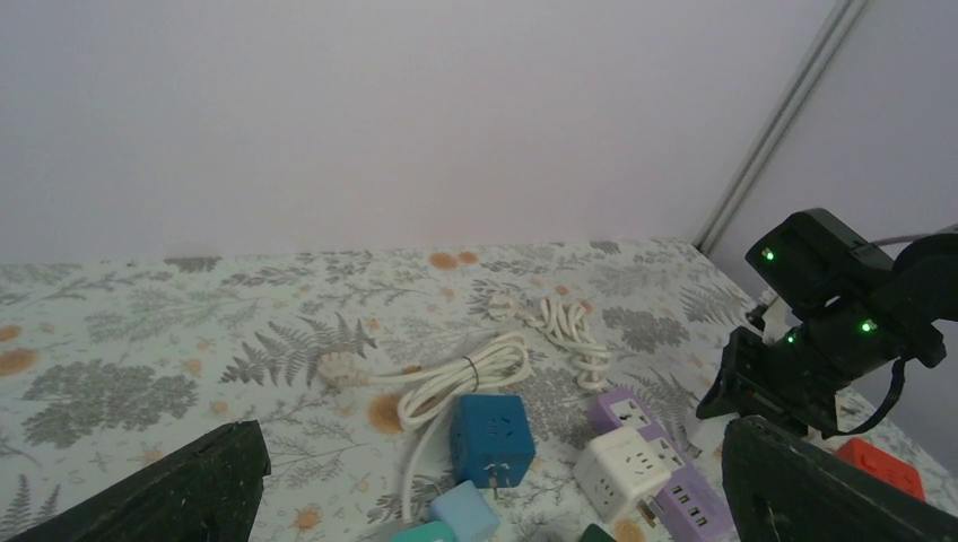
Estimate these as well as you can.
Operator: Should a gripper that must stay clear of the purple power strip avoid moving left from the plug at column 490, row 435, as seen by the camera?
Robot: no
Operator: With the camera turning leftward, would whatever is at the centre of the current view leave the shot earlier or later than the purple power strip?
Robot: later
